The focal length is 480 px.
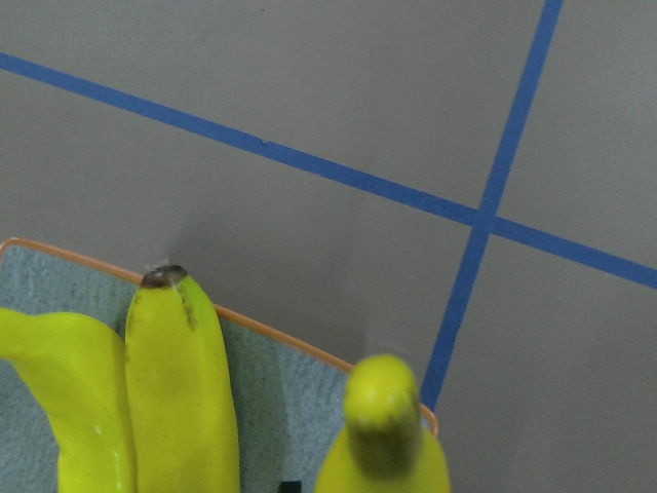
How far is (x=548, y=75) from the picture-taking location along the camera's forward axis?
0.276 metres

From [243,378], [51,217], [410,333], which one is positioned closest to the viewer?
[243,378]

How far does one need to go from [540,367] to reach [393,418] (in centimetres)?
13.3

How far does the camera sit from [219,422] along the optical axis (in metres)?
0.188

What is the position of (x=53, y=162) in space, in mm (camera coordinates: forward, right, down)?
(291, -168, -52)

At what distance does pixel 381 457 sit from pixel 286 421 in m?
0.069

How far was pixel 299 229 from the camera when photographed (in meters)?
0.273

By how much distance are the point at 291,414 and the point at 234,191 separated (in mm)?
133

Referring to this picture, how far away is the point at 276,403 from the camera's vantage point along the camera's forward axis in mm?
210

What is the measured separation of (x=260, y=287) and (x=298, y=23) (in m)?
0.163

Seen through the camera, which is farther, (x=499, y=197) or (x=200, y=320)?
(x=499, y=197)

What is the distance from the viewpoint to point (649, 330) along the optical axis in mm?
252

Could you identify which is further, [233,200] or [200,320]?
[233,200]

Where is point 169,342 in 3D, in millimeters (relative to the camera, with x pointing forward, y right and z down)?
(179, -60, 35)

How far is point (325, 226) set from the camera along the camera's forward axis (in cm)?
27.2

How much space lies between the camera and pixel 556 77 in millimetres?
276

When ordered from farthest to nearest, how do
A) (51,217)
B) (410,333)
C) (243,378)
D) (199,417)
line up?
(51,217) → (410,333) → (243,378) → (199,417)

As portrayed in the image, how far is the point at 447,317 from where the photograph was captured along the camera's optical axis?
10.24 inches

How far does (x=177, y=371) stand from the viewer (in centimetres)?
18.0

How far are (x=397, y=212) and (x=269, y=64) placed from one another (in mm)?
120

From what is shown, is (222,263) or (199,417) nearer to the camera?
(199,417)

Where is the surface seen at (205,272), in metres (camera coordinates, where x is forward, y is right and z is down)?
(0.273, -0.070, 0.014)

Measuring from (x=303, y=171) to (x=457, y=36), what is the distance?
12.2 centimetres
